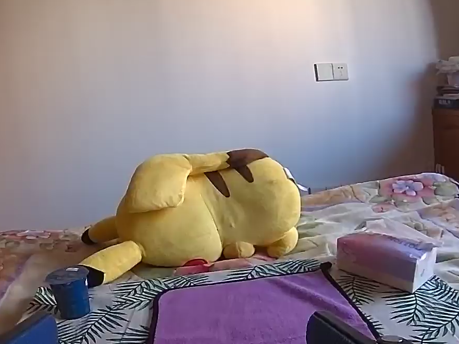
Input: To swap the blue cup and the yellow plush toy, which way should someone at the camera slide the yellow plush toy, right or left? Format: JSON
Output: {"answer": "left"}
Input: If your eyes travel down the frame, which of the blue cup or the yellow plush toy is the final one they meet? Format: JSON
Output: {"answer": "the blue cup"}
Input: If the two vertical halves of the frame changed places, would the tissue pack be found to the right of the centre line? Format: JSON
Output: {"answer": "no"}
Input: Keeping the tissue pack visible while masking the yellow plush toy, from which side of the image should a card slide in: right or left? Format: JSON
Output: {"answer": "left"}
